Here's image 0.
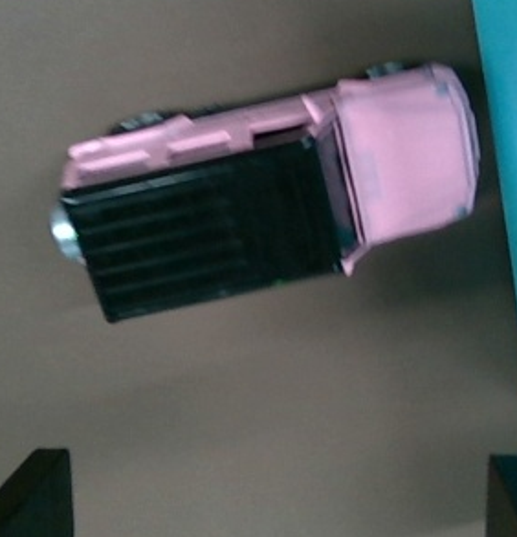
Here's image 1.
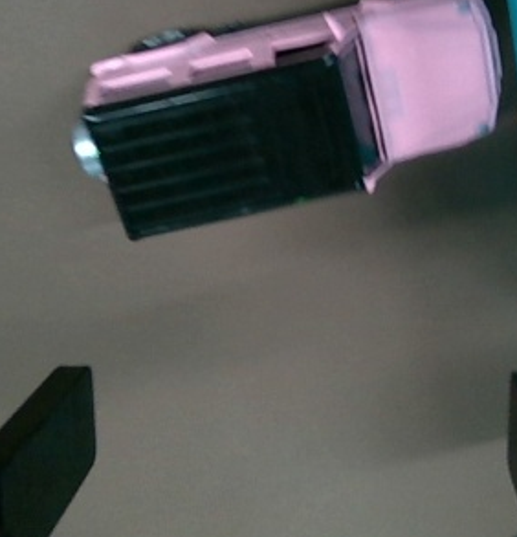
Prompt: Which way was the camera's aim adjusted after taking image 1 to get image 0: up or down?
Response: Up.

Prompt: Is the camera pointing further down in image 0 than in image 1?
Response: No.

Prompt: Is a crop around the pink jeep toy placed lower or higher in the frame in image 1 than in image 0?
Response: Higher.

